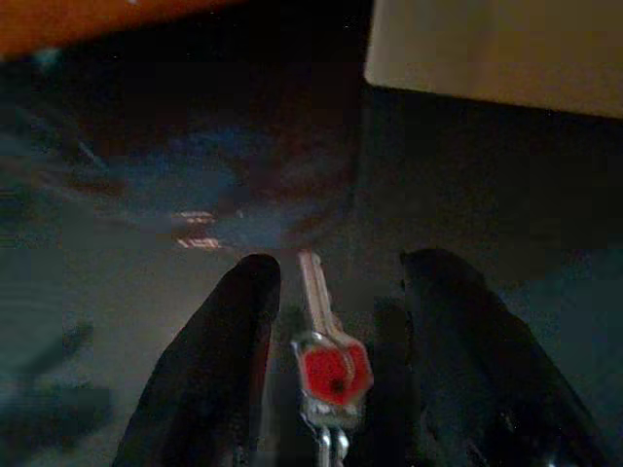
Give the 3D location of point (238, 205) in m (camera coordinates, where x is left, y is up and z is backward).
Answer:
(0.031, 0.010, -0.169)

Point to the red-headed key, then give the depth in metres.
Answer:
(330, 362), 0.115 metres

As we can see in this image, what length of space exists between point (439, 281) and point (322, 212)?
0.087m

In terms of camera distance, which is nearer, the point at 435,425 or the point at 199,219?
the point at 435,425

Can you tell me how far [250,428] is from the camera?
6.5 centimetres

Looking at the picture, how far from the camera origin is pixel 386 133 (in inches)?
6.74

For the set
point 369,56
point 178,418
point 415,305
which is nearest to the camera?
point 178,418

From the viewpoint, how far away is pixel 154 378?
0.206ft

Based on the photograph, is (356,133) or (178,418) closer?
(178,418)

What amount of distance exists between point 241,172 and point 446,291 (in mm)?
119

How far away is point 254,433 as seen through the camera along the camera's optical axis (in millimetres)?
67

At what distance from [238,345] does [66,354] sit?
0.116 metres

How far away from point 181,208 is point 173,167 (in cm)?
2.1

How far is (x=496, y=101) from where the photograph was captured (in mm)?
153

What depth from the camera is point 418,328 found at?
86 mm

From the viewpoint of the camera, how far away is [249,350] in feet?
0.222

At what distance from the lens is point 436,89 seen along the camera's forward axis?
153 mm

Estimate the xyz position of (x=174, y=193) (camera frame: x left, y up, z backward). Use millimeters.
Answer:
(60, 16, -174)
